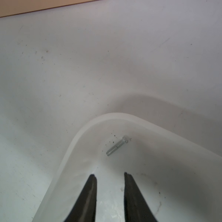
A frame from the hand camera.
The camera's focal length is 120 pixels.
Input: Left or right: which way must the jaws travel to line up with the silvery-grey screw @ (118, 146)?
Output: right
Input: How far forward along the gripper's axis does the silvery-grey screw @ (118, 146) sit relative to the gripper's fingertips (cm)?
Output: about 6.8 cm
